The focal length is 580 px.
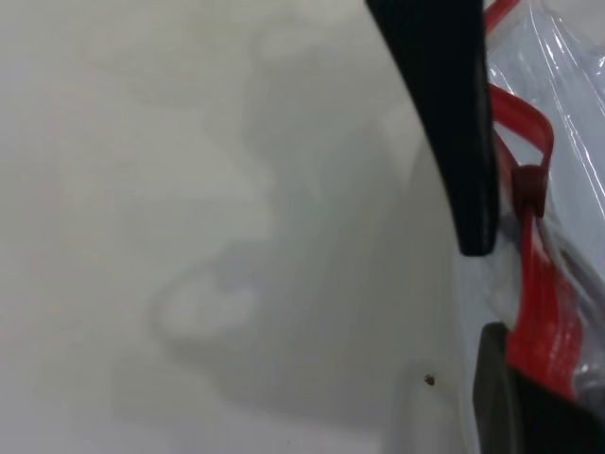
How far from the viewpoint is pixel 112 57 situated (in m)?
0.372

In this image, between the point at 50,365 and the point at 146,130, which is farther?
the point at 146,130

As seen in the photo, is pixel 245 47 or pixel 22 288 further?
pixel 245 47

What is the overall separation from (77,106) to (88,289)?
0.127 m

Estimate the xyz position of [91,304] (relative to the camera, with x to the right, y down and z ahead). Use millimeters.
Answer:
(-105, 34, 282)

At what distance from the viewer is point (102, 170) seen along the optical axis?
32.4 cm

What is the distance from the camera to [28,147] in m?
0.335

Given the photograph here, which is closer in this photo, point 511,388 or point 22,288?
point 511,388

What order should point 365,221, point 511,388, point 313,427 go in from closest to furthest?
point 511,388, point 313,427, point 365,221

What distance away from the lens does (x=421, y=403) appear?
250 millimetres

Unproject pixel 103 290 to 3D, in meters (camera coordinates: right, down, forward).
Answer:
(-0.101, 0.028, 0.285)

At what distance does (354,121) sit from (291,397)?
0.164 m

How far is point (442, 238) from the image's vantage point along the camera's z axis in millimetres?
293

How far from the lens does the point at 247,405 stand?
0.829 ft

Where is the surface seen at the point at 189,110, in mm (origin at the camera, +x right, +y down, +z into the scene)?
(-71, -74, 346)

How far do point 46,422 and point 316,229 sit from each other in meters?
0.151

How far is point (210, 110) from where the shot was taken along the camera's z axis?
1.133 feet

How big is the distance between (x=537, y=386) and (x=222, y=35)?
33.4 cm

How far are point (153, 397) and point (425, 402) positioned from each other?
11.9cm

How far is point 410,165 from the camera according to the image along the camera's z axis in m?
0.318

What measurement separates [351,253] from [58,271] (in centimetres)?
14.7

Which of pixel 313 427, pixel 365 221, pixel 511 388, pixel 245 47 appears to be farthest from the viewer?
pixel 245 47

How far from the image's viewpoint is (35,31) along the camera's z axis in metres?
0.388
